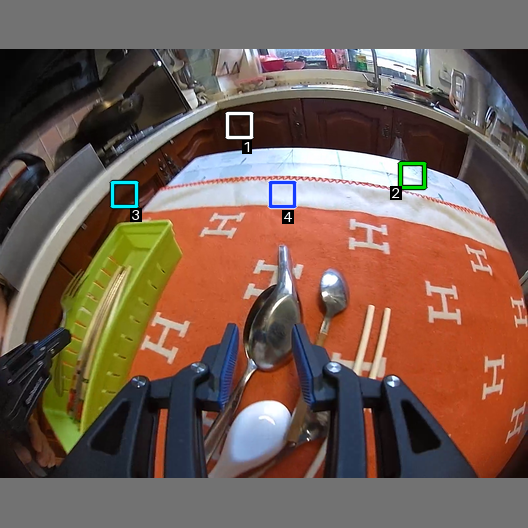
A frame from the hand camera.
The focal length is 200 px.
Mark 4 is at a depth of two hundred fifty-nine millimetres.
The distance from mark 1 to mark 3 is five hundred ninety-six millimetres.
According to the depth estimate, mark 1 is six hundred eighty-seven millimetres from the camera.
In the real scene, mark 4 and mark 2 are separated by two hundred fifty-three millimetres, point to point.
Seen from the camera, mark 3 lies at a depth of three hundred seventy-seven millimetres.
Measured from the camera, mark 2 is two hundred fifty-nine millimetres away.
